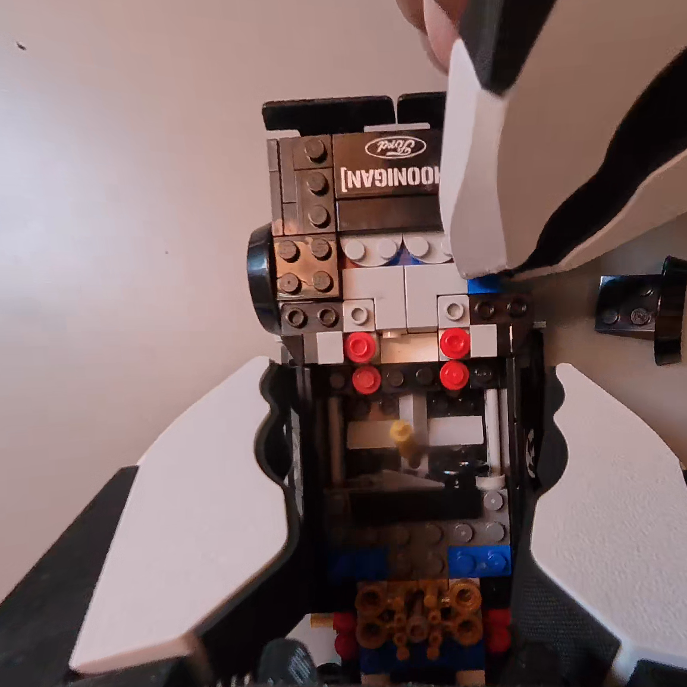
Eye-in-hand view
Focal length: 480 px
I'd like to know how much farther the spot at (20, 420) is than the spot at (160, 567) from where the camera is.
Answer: 3.8 inches
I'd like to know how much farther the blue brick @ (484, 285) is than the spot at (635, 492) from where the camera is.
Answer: 1.8 inches
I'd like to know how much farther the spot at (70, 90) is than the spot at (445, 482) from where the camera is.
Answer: 2.2 inches
